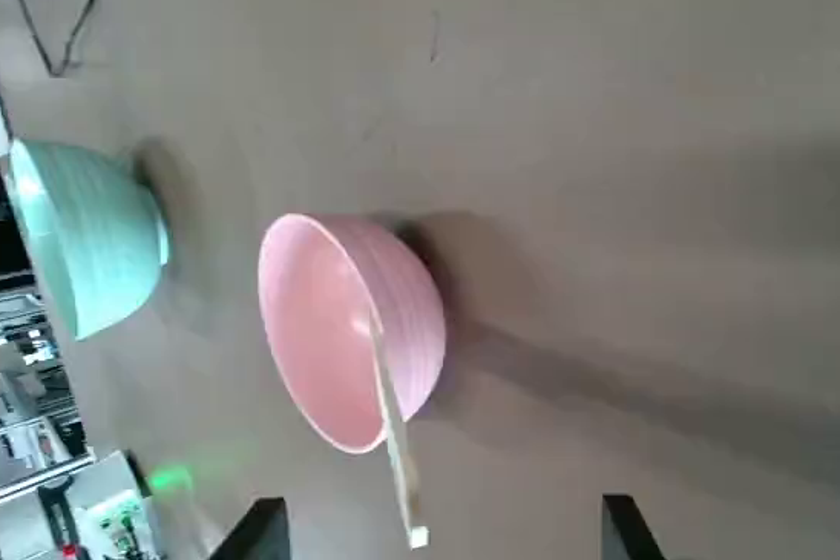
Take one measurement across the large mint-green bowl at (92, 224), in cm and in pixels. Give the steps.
True span ≈ 16.8 cm
Edge pixels: (53, 143), (131, 312)
Apparent span = √((131 - 53)² + (312 - 143)²) = 186 px
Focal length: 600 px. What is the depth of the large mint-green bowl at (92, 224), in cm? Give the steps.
Distance from the camera = focal length × true span / apparent span = 600 × 16.8 / 186 = 54.2 cm
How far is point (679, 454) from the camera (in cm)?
22.1
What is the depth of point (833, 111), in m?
0.157
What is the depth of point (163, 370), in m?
0.784
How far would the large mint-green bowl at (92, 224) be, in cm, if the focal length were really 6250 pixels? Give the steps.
Distance from the camera = focal length × true span / apparent span = 6250 × 16.8 / 186 = 564.5 cm
